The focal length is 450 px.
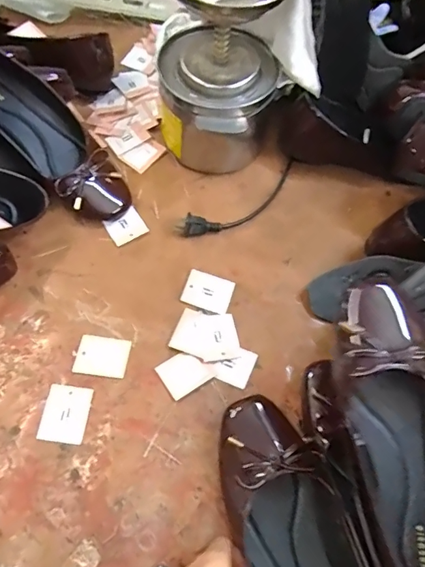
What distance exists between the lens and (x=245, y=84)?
49.8cm

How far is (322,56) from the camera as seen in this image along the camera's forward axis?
50.3 cm

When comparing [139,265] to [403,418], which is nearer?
[403,418]

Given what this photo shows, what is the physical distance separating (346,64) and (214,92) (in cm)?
15.9

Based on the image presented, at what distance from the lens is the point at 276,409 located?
443mm

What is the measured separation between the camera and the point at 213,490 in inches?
15.67

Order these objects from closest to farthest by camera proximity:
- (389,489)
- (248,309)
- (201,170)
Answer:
(389,489) < (248,309) < (201,170)

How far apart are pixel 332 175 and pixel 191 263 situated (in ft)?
0.746

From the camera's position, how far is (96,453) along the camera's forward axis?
0.409 metres

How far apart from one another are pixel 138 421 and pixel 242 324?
0.469 ft

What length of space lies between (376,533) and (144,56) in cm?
65.2

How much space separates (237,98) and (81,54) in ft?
0.752

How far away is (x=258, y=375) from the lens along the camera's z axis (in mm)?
452

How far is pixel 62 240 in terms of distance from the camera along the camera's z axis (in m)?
0.508

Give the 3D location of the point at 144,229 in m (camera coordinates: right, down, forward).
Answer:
(-0.079, -0.062, 0.523)

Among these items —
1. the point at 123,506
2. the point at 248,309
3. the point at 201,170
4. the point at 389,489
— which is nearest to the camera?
the point at 389,489

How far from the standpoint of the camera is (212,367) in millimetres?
449

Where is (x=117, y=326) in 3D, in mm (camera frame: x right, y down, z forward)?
(-99, 44, 469)

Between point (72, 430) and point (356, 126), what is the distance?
0.509 m

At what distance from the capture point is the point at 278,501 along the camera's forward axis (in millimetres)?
386

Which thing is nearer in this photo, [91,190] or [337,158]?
[91,190]

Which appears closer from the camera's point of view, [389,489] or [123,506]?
[389,489]

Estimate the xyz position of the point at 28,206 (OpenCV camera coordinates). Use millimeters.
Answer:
(-208, -86, 511)
